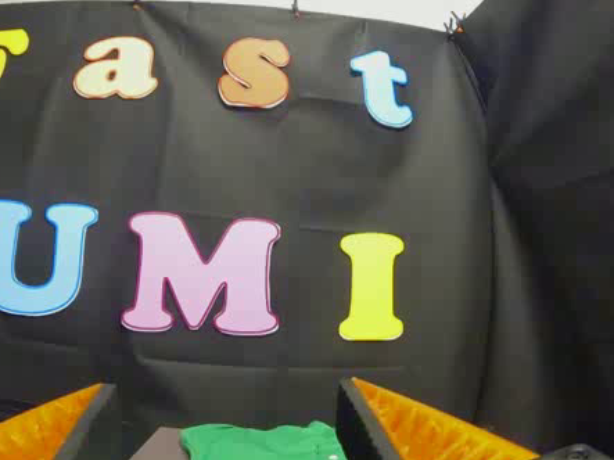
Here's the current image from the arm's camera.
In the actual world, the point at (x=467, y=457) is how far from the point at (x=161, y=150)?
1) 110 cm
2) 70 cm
1)
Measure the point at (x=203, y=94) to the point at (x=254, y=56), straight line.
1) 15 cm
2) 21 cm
2)
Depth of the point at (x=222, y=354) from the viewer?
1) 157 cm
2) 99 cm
2)
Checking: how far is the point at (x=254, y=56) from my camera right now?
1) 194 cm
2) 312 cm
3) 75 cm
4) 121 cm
4)
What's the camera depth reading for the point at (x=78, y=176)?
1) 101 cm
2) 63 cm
1)
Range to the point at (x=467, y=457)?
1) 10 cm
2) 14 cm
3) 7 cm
1)
